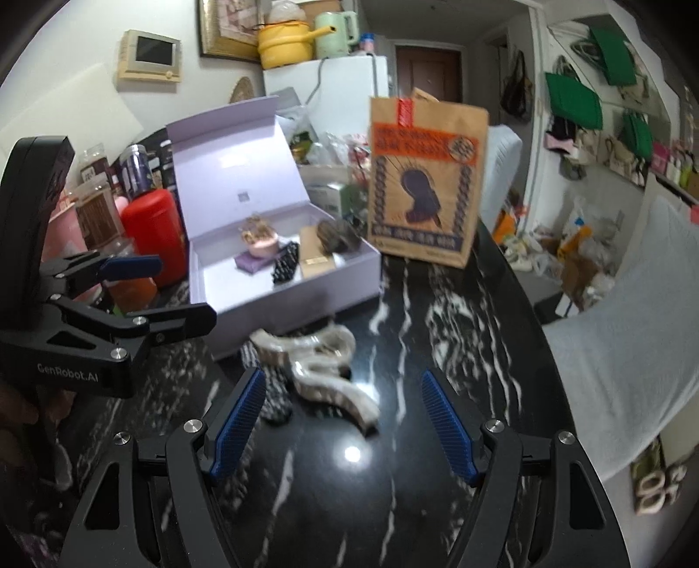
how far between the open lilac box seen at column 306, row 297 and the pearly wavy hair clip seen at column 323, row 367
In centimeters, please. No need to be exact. The direct distance between the open lilac box seen at column 306, row 297 and the pearly wavy hair clip seen at column 323, row 367 works out to 10 cm.
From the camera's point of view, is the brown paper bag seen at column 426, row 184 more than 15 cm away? Yes.
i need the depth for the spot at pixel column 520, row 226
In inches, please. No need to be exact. The camera sees the spot at pixel column 520, row 226 at a depth of 66 in.
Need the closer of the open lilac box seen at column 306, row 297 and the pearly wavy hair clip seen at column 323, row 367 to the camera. Of the open lilac box seen at column 306, row 297 and the pearly wavy hair clip seen at column 323, row 367, the lower depth value goes to the pearly wavy hair clip.
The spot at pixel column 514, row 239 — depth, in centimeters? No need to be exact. Looking through the camera, the spot at pixel column 514, row 239 is about 169 cm away.
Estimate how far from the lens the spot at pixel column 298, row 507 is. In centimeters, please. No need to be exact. The range from the camera to the spot at pixel column 298, row 507 is 16 cm.
